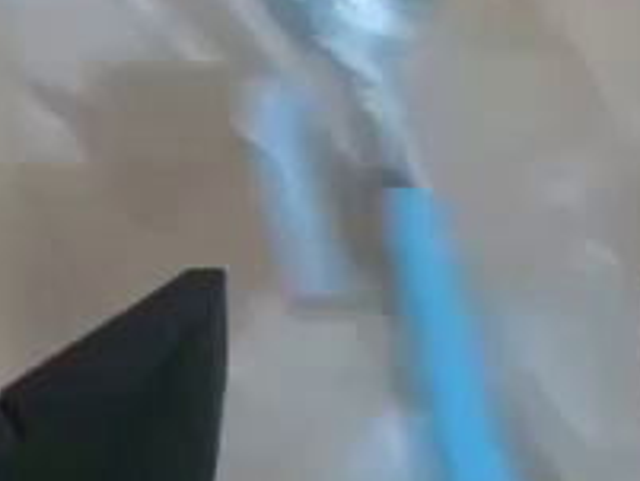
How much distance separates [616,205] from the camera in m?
0.210

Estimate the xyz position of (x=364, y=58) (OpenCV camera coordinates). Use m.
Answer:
(0.009, -0.035, 0.197)

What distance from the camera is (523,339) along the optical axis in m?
0.209

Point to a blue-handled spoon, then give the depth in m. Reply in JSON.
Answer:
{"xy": [396, 218], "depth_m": 0.202}

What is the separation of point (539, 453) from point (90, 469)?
0.520 feet

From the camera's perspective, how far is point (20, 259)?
0.648ft

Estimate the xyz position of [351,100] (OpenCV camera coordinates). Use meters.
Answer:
(0.006, -0.027, 0.198)

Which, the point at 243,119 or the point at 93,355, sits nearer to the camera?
the point at 93,355

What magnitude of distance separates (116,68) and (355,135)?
0.048 metres

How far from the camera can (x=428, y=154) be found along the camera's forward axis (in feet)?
0.663

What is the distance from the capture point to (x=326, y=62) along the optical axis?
197mm

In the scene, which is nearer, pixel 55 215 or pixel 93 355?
pixel 93 355

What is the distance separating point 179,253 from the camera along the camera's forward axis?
20.1 centimetres

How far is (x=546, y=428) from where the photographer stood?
21.1cm

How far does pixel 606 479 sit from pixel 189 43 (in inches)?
4.80

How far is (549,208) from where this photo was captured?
20.8 centimetres
